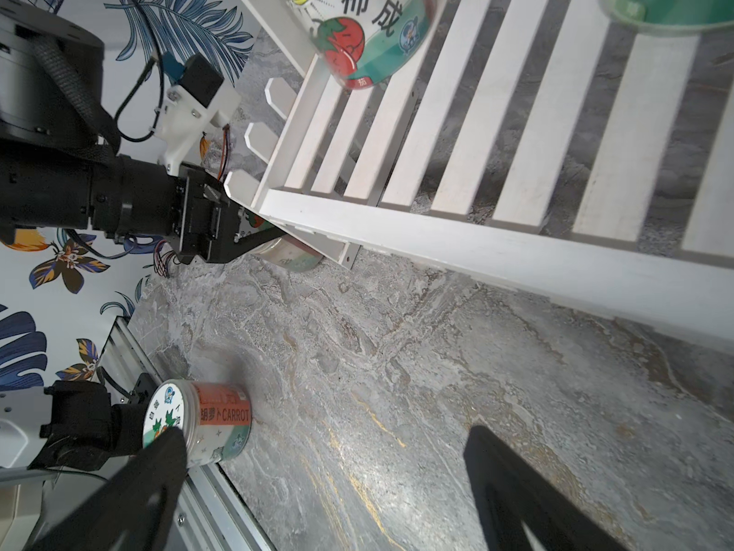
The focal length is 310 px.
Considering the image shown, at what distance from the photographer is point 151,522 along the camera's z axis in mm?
75

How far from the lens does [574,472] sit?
0.727 ft

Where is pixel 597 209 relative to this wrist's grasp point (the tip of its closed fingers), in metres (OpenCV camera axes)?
(0.102, -0.074, 0.039)

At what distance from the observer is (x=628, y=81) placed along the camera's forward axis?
14.4 centimetres

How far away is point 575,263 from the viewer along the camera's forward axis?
12.5 centimetres

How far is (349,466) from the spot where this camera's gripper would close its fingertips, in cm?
22.3

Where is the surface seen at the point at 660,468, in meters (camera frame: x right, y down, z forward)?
(0.169, 0.105, 0.207)

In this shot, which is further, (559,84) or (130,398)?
(130,398)

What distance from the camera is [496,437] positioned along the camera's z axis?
0.091 meters

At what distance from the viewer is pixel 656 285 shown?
113 mm

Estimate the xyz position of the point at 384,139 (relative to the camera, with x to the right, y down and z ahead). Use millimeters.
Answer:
(10, -84, 205)

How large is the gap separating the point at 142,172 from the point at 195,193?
0.141 feet

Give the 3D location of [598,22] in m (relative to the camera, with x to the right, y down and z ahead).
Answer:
(0.107, -0.111, 0.158)

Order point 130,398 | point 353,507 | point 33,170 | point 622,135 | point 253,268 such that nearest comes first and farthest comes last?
1. point 622,135
2. point 33,170
3. point 353,507
4. point 253,268
5. point 130,398

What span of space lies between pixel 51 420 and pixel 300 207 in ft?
1.251

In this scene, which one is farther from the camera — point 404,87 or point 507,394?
point 507,394

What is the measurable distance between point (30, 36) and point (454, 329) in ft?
1.123

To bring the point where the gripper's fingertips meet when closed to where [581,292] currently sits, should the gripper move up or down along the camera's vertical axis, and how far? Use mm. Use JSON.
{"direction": "up", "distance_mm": 43}

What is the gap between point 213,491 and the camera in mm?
350

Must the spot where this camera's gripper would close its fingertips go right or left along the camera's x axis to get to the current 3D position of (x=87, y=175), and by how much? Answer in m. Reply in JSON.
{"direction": "left", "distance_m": 0.197}

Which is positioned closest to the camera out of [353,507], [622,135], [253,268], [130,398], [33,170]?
[622,135]

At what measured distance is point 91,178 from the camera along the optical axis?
0.674 feet

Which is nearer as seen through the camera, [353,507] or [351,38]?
[351,38]

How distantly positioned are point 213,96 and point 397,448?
33.2 centimetres

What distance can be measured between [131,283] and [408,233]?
0.691 meters

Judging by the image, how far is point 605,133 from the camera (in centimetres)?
14.1

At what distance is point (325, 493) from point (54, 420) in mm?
318
